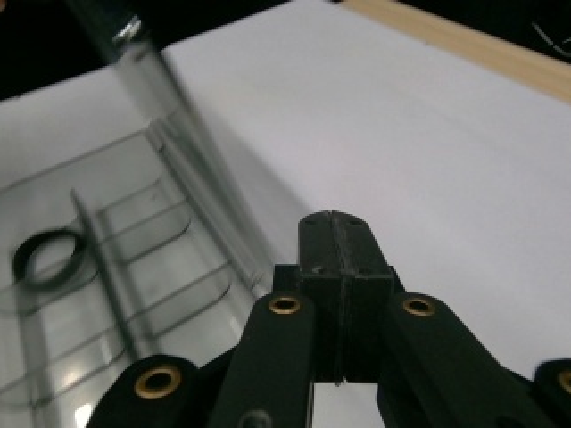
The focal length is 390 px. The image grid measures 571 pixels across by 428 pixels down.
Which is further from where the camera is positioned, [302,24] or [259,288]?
[302,24]

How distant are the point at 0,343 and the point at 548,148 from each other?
0.372 m

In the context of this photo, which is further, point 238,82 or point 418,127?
point 238,82

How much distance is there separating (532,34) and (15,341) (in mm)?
1657

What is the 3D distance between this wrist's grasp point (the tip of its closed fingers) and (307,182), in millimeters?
167

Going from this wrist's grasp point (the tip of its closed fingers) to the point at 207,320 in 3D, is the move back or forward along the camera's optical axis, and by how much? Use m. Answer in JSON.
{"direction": "forward", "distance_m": 0.100}

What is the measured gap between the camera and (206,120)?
346mm

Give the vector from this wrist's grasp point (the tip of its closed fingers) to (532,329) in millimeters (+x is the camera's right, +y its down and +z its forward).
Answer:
(112, 51, 77)

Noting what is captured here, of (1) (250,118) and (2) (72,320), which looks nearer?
(2) (72,320)

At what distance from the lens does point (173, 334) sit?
209 mm

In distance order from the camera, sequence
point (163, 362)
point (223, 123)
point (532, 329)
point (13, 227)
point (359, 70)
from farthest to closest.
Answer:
point (359, 70)
point (223, 123)
point (13, 227)
point (532, 329)
point (163, 362)

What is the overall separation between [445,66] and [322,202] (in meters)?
0.207

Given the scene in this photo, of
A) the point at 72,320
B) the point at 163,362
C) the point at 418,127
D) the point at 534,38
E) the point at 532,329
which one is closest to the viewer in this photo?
the point at 163,362

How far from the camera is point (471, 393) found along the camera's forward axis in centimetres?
5.1

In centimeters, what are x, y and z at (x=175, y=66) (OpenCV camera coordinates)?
(-12.0, -16.2, 42.6)

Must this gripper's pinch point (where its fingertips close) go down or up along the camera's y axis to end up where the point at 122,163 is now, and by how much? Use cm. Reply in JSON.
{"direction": "up", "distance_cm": 4.1}

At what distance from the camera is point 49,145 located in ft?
1.142

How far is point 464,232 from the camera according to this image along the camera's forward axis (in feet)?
0.764

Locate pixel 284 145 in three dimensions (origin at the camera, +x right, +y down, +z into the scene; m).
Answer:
(-0.001, -0.055, 0.309)

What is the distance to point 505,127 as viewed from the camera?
0.294m

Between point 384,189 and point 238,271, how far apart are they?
0.113m

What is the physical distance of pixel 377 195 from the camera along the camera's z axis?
0.261 meters

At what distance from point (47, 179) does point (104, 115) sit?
15.1 centimetres

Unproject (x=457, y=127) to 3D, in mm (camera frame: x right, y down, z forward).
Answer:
(134, -68, 300)

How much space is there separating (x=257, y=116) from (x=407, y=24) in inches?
10.56

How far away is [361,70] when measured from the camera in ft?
1.228

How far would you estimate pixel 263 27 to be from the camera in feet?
1.541
